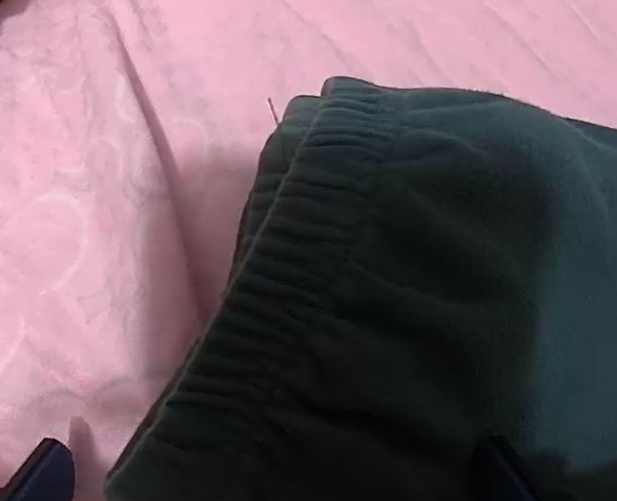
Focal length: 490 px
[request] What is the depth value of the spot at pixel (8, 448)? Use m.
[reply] about 0.095 m
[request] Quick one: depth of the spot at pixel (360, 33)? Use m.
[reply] about 0.143 m
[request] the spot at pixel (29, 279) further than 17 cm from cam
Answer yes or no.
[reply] no
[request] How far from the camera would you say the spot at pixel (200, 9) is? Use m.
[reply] about 0.143 m
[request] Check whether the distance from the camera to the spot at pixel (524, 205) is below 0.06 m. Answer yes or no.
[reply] no
